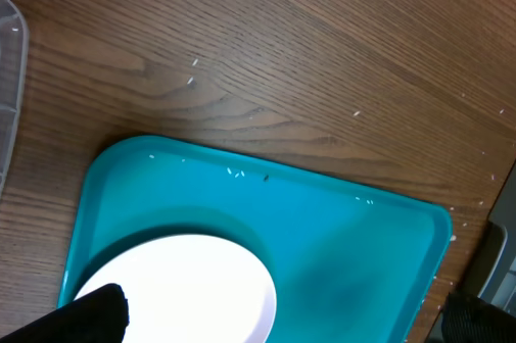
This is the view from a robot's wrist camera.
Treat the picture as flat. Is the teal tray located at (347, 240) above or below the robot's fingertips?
In the picture, the teal tray located at (347, 240) is above the robot's fingertips.
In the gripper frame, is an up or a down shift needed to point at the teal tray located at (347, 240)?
In gripper coordinates, pointing straight at the teal tray located at (347, 240) requires the gripper to move down.
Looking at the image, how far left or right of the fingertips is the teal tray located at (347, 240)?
It comes to 6.9 cm to the right.
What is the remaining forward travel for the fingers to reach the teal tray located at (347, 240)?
The teal tray located at (347, 240) is 23.8 cm ahead.
